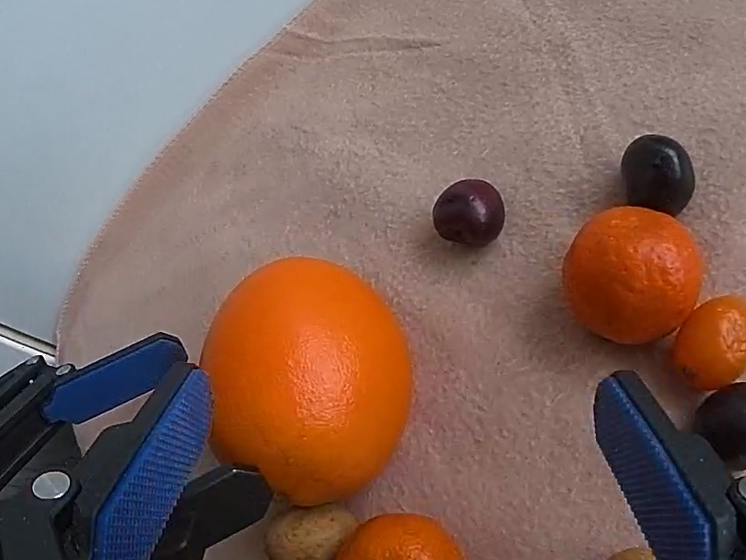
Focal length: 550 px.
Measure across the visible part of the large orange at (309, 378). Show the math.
Physical size ≈ 6.2 cm
Opposite edges: (213, 320), (400, 434)
Size in pixels = sqrt((400 - 213)^2 + (434 - 320)^2) = 219 px
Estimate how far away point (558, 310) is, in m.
0.166
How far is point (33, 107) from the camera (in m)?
0.216
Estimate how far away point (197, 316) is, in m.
0.226
